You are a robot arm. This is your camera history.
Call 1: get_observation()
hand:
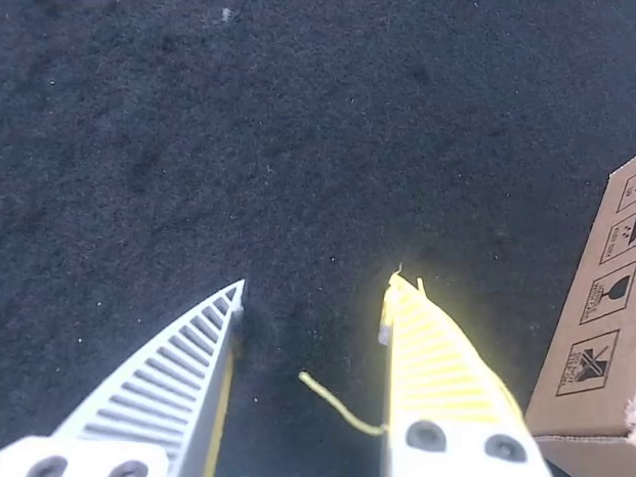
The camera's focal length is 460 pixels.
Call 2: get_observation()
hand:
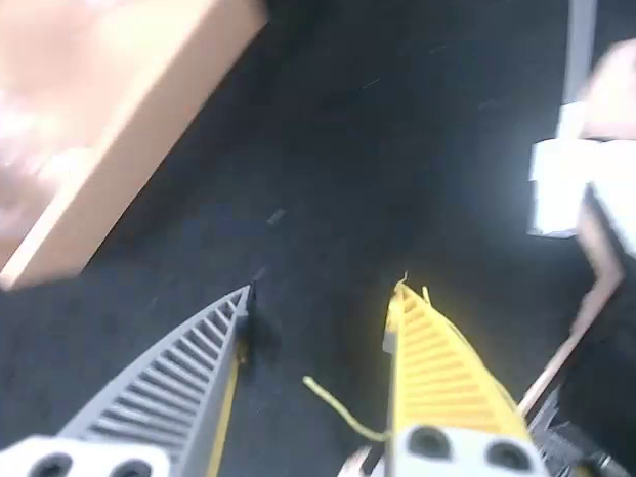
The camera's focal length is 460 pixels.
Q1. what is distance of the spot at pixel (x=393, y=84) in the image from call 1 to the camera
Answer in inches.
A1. approximately 9.2 inches

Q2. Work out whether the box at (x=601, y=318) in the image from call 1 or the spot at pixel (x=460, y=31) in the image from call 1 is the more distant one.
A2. the spot at pixel (x=460, y=31) in the image from call 1

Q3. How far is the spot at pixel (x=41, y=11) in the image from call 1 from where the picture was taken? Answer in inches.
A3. approximately 8.4 inches

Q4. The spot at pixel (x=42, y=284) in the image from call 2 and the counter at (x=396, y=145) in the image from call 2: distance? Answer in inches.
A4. approximately 8.2 inches

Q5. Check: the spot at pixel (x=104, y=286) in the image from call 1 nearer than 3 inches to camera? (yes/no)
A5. no

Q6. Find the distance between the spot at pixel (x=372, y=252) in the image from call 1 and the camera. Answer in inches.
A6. approximately 7.6 inches

